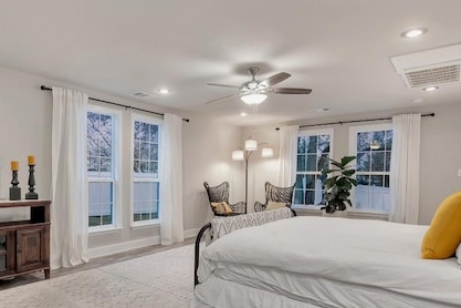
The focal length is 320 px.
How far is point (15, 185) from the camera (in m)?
3.732
